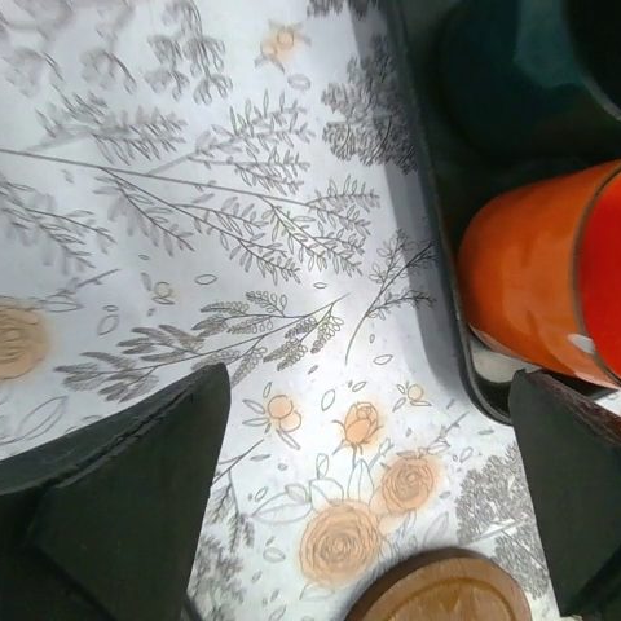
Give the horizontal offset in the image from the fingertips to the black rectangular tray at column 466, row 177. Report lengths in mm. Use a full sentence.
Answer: In the left-right direction, the black rectangular tray at column 466, row 177 is displaced from the claw by 43 mm right.
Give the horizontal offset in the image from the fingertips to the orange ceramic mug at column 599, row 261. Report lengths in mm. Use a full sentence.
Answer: In the left-right direction, the orange ceramic mug at column 599, row 261 is displaced from the claw by 109 mm right.
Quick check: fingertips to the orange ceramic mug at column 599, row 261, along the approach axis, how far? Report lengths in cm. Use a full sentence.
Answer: Moving straight along its axis, the tool tip reaches the level of the orange ceramic mug at column 599, row 261 after 11.2 cm.
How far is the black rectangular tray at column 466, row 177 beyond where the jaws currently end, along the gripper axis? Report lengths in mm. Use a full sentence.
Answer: The gripper's remaining advance to be level with the black rectangular tray at column 466, row 177 is 135 mm.
